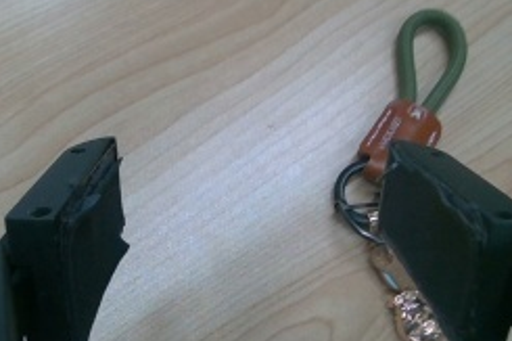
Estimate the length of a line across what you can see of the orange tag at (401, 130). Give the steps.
True size ~ 3.6 cm
Edges: (361, 156), (432, 111)
Apparent size = sqrt((432 - 361)**2 + (156 - 111)**2) = 84 px
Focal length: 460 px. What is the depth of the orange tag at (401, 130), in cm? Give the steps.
Distance from the camera = focal length * true size / apparent size = 460 * 3.6 / 84 = 19.7 cm
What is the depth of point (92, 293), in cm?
8.8
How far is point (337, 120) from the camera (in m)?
0.199
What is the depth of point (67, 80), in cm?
19.8
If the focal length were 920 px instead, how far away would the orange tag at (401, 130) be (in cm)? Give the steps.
Distance from the camera = focal length * true size / apparent size = 920 * 3.6 / 84 = 39.4 cm
